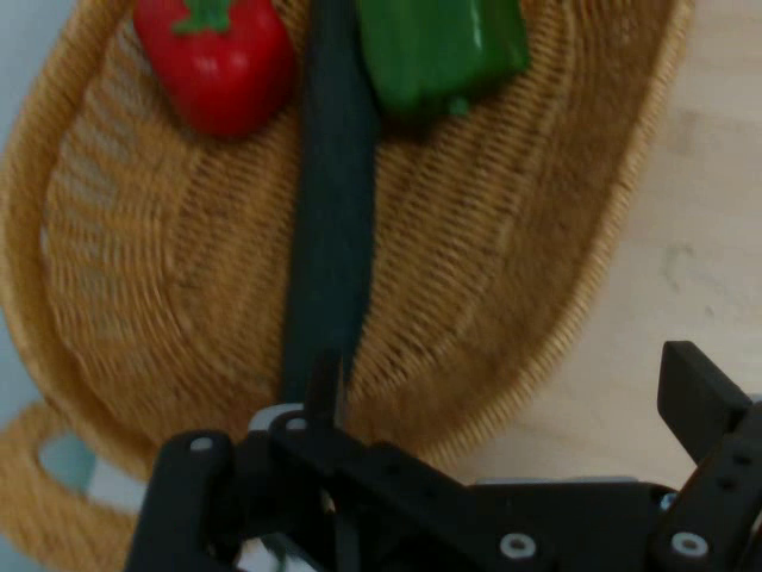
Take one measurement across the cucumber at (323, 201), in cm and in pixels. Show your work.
Real size ≈ 3.3 cm
Edge pixels: (296, 199), (372, 205)
Size in pixels = √((372 - 296)² + (205 - 199)²) = 76 px
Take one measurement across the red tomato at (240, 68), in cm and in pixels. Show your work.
Real size ≈ 6.6 cm
Edge pixels: (154, 68), (295, 68)
Size in pixels = 295 - 154 = 141 px
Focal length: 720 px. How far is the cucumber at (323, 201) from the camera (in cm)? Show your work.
Depth = focal length × real size / size in pixels = 720 × 3.3 / 76 = 31.3 cm
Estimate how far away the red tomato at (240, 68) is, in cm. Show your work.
Depth = focal length × real size / size in pixels = 720 × 6.6 / 141 = 33.7 cm
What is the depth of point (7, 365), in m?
0.359
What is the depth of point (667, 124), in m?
0.346
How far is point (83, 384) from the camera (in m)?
0.307
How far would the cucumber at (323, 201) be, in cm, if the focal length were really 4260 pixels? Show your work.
Depth = focal length × real size / size in pixels = 4260 × 3.3 / 76 = 185.0 cm
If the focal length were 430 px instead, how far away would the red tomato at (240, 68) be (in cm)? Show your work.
Depth = focal length × real size / size in pixels = 430 × 6.6 / 141 = 20.1 cm
